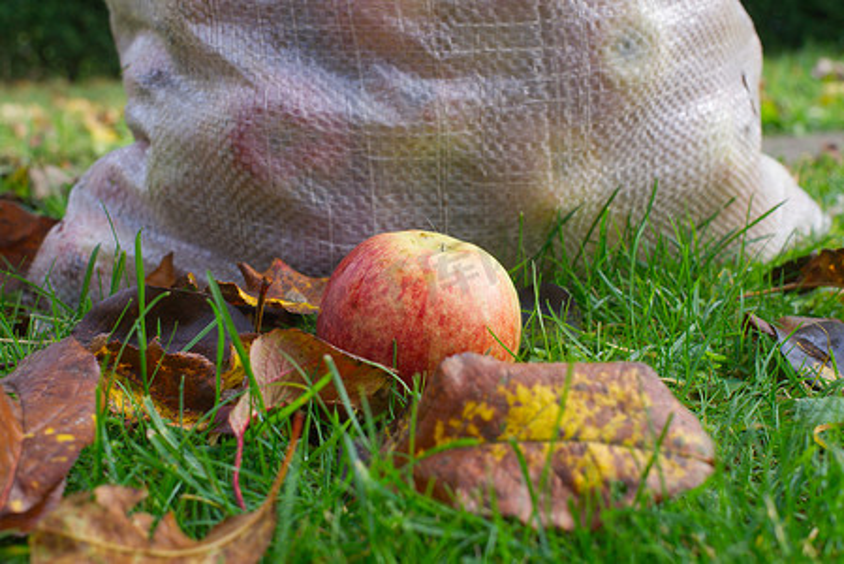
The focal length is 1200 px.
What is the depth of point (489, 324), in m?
0.444
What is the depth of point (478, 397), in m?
0.370
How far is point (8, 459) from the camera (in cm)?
36.2
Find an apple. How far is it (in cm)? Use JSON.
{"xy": [420, 303], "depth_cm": 43.5}
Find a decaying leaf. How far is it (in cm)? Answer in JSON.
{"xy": [551, 437], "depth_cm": 36.2}
